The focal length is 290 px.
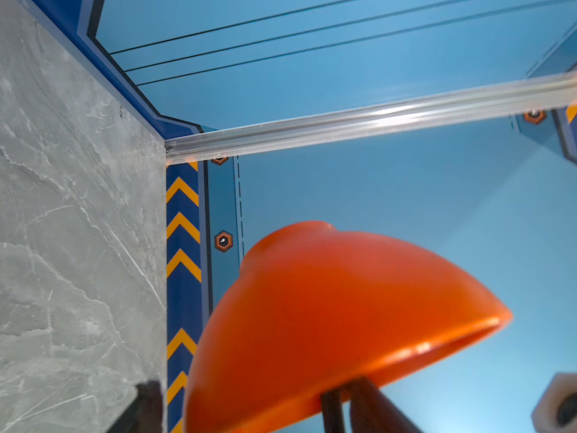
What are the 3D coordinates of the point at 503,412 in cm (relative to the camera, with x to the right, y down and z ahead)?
(37.9, 32.9, 55.4)

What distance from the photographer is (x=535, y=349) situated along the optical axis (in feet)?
1.888

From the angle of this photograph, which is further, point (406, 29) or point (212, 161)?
point (212, 161)

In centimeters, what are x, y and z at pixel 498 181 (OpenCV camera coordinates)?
(42.2, -6.4, 65.0)

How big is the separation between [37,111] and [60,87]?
0.057 metres

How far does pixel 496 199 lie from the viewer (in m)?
0.642

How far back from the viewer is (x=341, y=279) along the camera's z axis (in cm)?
8.2

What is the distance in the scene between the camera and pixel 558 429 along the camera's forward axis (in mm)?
137

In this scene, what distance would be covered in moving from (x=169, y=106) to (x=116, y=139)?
155 mm

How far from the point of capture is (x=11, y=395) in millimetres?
243

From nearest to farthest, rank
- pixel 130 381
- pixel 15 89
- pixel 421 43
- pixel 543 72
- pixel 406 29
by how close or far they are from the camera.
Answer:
pixel 15 89 → pixel 130 381 → pixel 406 29 → pixel 421 43 → pixel 543 72

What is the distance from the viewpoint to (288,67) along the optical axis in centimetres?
52.3

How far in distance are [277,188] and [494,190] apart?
0.446 m

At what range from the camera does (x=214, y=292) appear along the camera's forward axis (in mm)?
632

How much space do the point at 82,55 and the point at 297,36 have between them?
0.315 metres

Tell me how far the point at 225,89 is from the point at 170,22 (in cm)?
15.5

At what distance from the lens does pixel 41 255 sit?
293 millimetres

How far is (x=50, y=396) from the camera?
0.928 feet

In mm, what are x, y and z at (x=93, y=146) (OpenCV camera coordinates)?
(-280, -94, 399)

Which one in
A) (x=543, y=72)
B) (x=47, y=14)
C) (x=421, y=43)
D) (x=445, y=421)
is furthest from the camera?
(x=543, y=72)

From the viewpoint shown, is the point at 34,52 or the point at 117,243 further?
the point at 117,243

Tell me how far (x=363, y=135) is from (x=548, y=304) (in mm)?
460

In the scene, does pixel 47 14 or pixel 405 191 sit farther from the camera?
pixel 405 191
